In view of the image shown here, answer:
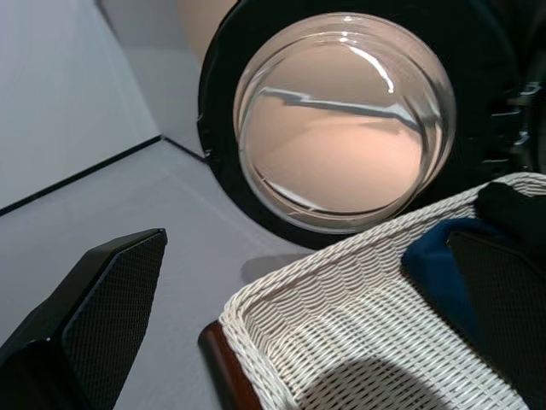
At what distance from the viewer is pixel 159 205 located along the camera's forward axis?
4.232 ft

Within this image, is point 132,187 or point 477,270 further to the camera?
point 132,187

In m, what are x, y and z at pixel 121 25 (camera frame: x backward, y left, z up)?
(-1.353, 0.624, 0.762)

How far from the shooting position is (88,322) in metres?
0.068

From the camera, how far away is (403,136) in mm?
402

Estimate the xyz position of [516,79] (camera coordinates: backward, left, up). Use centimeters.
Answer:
(-36.9, -27.0, 14.6)

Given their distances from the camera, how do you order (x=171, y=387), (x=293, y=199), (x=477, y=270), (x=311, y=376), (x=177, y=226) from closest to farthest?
1. (x=477, y=270)
2. (x=311, y=376)
3. (x=293, y=199)
4. (x=171, y=387)
5. (x=177, y=226)

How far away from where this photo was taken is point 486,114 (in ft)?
1.304

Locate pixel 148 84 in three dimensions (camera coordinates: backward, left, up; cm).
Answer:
(-150.8, 57.0, 57.1)

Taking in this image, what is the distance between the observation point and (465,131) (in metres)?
0.416

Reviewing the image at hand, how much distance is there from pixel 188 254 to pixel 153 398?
42.3cm

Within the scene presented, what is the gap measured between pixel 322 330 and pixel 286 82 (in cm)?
28.5

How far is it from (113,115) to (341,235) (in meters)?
1.543

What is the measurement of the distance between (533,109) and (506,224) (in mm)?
152

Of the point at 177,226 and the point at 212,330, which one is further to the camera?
the point at 177,226

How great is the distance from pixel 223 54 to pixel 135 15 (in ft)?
3.264

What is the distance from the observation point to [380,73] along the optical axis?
376 millimetres

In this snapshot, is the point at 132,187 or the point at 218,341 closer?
the point at 218,341

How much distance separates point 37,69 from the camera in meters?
1.389

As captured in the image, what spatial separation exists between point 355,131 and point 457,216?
6.29 inches

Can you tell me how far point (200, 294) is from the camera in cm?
87.7

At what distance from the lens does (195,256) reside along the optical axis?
1.000m

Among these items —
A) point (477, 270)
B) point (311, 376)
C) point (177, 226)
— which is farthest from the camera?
point (177, 226)
